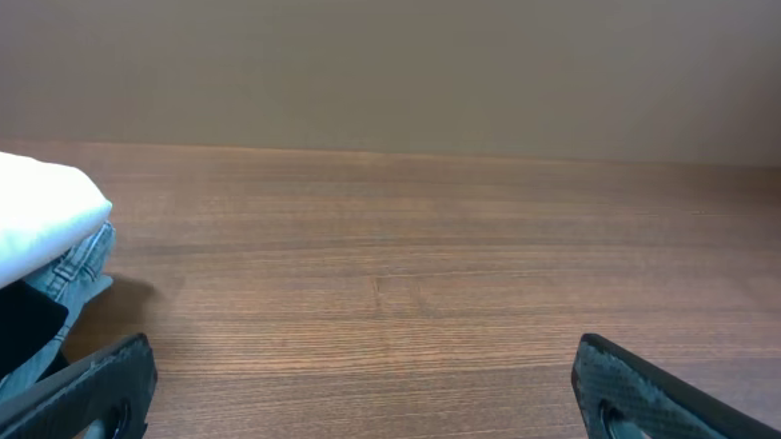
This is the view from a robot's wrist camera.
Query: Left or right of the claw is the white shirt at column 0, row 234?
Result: left
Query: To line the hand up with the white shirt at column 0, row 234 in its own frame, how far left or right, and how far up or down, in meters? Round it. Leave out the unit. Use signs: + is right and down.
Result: (-0.17, 0.03)
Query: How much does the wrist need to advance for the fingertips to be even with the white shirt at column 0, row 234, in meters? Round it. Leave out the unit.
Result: 0.10
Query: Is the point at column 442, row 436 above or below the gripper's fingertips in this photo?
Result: below
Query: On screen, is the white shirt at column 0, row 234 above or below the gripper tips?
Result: above
